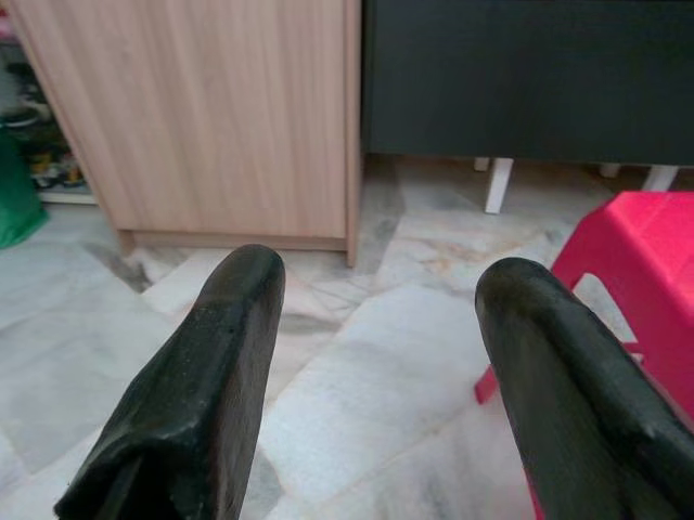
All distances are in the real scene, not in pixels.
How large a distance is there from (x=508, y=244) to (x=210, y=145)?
77.8 cm

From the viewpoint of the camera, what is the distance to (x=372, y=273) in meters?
1.07

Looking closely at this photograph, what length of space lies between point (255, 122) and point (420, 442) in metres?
0.66

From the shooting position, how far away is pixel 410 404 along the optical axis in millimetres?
804

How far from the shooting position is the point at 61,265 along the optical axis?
3.504ft

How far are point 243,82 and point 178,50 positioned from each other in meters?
0.12

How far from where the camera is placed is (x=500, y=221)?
124.0cm

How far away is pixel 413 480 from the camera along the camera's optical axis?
701 mm

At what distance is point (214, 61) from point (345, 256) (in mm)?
535

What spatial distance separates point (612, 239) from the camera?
0.46 metres

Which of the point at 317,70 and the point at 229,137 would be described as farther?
the point at 229,137

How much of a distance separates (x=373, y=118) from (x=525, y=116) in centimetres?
33.4

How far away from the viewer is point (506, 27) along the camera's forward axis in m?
0.85

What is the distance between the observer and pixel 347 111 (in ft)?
2.67

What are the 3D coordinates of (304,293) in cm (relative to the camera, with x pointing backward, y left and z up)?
(-101.4, 10.8, -7.8)

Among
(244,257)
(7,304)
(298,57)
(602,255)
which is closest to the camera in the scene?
(244,257)

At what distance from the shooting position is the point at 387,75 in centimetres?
92.6

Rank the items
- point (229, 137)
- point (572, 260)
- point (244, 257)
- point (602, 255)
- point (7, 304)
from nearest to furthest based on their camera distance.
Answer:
1. point (244, 257)
2. point (602, 255)
3. point (572, 260)
4. point (229, 137)
5. point (7, 304)

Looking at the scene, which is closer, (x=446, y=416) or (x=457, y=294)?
(x=446, y=416)

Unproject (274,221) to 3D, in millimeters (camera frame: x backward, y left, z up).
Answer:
(-999, 173, 86)

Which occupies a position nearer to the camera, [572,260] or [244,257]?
[244,257]

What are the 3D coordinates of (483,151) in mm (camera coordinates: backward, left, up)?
(-1027, -310, 254)

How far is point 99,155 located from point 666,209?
988mm
